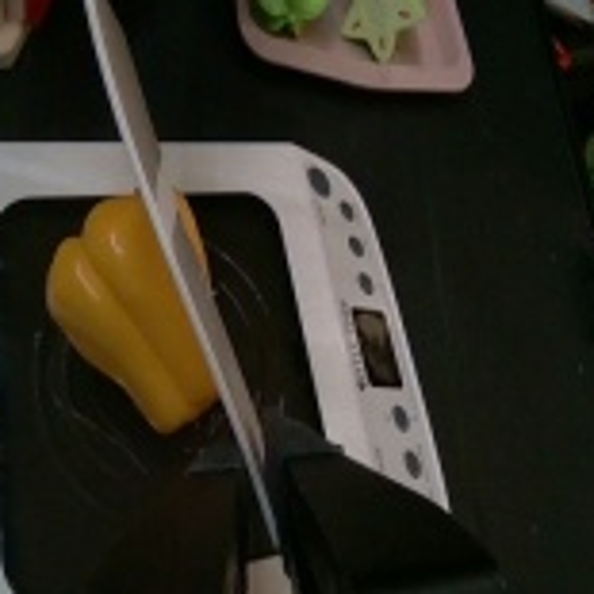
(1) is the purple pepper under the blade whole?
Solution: the pepper is yellow, not purple
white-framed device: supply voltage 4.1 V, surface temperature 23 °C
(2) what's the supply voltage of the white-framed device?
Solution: 4.1 V
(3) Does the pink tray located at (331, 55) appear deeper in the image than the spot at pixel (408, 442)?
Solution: Yes
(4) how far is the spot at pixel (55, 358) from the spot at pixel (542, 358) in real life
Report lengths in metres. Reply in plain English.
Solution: The segment joining the spot at pixel (542, 358) and the spot at pixel (55, 358) has a length of 0.222m.
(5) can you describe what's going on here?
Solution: a gripper is holding a long flat blade over a pepper, which rests on a white-framed device with a dark surface, buttons and a small display. a tray with green items sits behind it on a dark tabletop.
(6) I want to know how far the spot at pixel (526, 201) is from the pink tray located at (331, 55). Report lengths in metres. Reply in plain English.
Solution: The 3D distance between the spot at pixel (526, 201) and the pink tray located at (331, 55) comes to 0.122m.
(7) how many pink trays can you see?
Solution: there's one pink tray.
